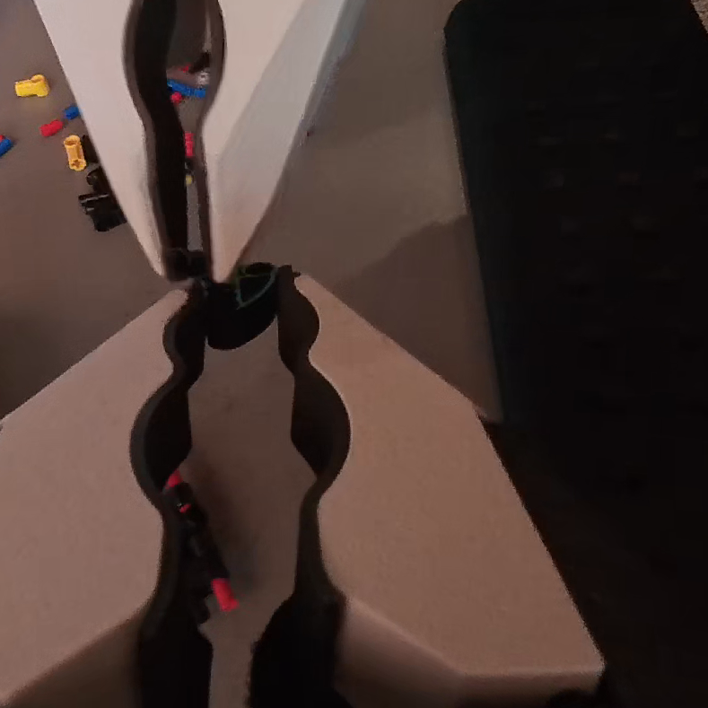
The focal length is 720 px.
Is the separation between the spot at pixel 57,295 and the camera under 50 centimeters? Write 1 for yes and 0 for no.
1
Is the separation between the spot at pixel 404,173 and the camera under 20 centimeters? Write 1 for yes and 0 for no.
0
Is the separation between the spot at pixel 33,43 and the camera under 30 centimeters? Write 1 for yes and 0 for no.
0
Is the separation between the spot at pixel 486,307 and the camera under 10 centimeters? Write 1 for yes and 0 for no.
0
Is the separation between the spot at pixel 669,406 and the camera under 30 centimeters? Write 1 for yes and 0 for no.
1
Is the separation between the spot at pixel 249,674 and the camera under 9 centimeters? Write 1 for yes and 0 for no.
0
